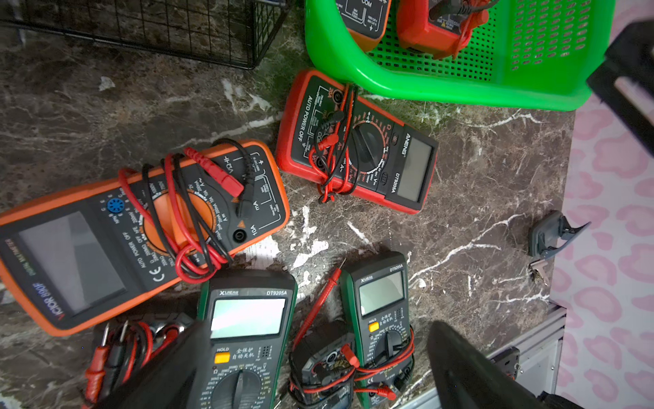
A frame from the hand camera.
- To keep away from the basket at 530,57, should the gripper head left or head right?
- left
- In the photo, is the basket at 530,57 further right or further left than the red multimeter at 393,169?
- right
- Would a straight-line move of 200 millimetres from the gripper's fingertips be too short to reach the green-edged multimeter at 246,308?
- no
- What vertical direction in the picture is the basket at 530,57 from the red multimeter at 393,169, up or down?
- up
- Would the fingers be to the right of the orange multimeter at 87,261 in this picture?
- yes
